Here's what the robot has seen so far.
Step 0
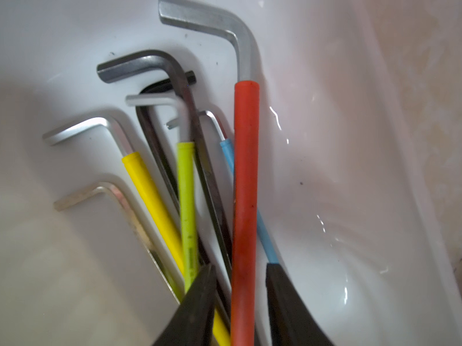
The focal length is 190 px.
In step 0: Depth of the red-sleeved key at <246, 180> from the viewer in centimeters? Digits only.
10.5
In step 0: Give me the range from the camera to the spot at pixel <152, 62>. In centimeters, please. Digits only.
10.2
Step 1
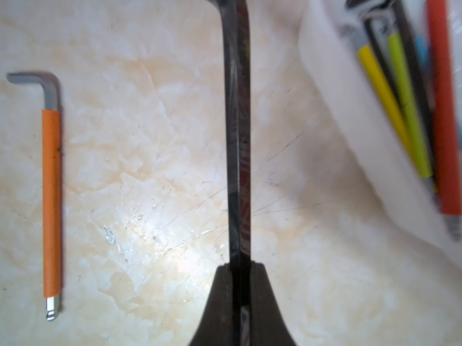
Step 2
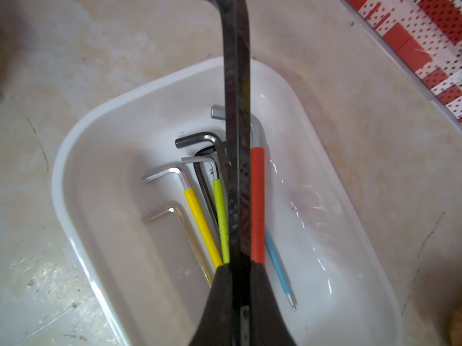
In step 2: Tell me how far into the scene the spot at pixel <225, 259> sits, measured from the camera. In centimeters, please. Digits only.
17.9
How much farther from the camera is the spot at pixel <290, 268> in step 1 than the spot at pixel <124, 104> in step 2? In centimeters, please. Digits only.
5.6
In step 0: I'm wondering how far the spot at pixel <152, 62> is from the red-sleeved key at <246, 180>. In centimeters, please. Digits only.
7.6
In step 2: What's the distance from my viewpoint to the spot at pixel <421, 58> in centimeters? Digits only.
25.4
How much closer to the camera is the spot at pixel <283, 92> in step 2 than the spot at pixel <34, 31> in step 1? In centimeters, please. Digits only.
4.4
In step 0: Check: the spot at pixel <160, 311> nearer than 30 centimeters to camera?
yes
